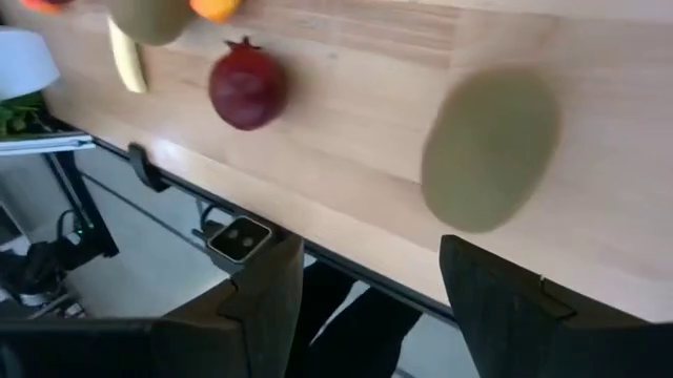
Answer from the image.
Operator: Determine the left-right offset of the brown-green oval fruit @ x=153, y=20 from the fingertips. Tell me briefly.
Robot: From here, 12.5 cm to the left.
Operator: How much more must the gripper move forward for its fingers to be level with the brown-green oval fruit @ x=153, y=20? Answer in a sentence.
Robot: It's 13.5 cm.
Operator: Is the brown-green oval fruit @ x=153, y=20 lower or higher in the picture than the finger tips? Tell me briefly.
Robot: In the picture, the brown-green oval fruit @ x=153, y=20 appears higher than the finger tips.
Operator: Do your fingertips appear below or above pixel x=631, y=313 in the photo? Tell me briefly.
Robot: The fingertips appear above pixel x=631, y=313 in the photo.
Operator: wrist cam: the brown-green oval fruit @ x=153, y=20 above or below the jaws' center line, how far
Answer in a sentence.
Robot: Jog 8.1 cm up.
